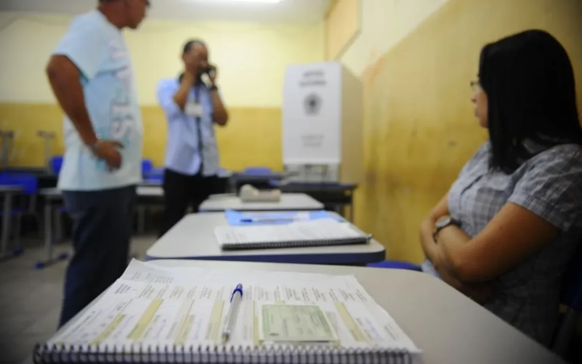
The overall length of the blue folder works out to 0.4 m.
The blue folder sits 1.6 m from the camera.
